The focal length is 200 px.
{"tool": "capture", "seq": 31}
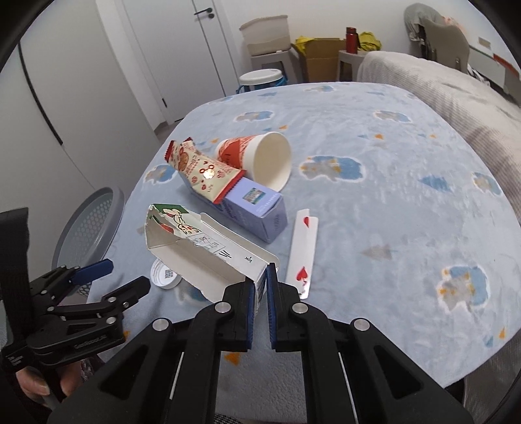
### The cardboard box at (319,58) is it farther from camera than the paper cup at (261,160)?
yes

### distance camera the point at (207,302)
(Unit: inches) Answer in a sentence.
The camera is 6.8 inches from the point at (207,302).

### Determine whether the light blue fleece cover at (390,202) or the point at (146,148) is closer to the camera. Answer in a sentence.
That would be the light blue fleece cover at (390,202).

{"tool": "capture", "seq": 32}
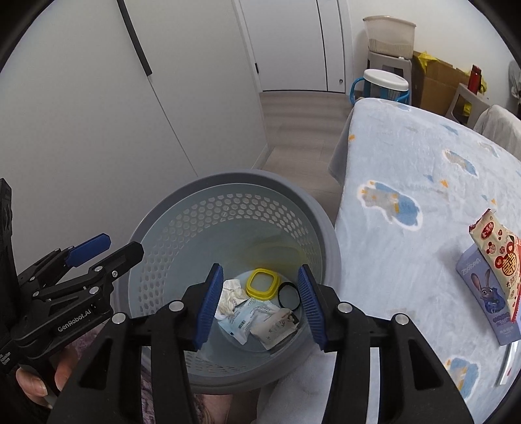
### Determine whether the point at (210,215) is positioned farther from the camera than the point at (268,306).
no

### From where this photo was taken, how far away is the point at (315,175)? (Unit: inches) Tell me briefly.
Somewhere near 34.8 inches.

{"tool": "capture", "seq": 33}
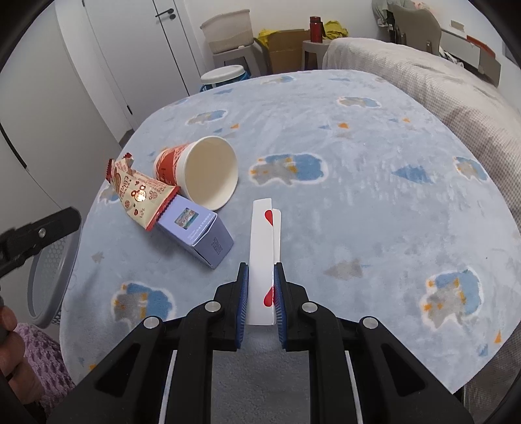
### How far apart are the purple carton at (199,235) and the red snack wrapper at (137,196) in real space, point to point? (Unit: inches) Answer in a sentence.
They're about 3.0 inches apart.

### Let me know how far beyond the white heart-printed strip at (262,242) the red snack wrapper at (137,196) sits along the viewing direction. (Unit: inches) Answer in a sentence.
That's about 0.9 inches.

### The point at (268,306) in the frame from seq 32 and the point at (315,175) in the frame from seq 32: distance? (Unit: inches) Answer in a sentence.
It's about 26.6 inches.

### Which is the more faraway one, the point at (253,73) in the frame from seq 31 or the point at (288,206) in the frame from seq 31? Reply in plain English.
The point at (253,73) in the frame from seq 31, by depth.

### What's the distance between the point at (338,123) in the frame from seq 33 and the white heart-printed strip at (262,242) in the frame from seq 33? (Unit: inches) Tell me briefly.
approx 9.1 inches

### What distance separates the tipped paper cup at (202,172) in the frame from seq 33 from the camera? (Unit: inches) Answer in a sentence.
The camera is 6.9 inches from the tipped paper cup at (202,172) in the frame from seq 33.

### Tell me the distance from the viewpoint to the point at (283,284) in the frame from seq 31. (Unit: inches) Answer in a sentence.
I'd estimate 3.8 inches.

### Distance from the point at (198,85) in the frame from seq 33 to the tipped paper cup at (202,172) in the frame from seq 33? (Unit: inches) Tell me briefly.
About 69.1 inches, straight-line.

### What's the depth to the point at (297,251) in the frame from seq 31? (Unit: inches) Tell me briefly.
6.9 inches from the camera.

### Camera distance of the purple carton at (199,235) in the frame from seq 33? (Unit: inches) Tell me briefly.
About 5.3 inches.

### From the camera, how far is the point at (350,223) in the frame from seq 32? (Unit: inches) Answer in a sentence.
I'd say 7.8 inches.

